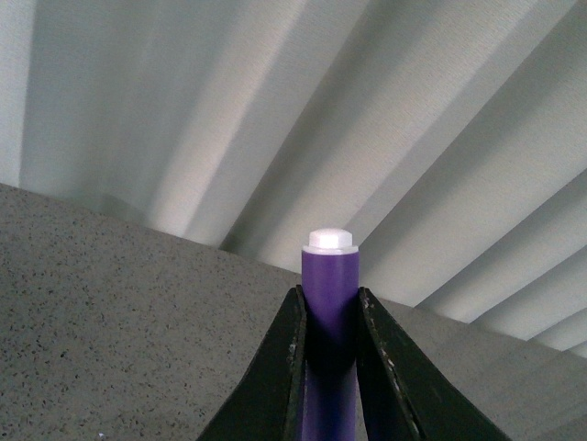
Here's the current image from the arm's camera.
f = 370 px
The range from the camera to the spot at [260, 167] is 37.1 centimeters.
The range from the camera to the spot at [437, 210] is 44.2 centimeters.
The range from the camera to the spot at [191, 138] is 35.0 centimeters.
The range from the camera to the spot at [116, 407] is 24.4 centimeters.
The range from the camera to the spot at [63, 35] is 25.9 centimeters.
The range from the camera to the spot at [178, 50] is 31.6 centimeters.
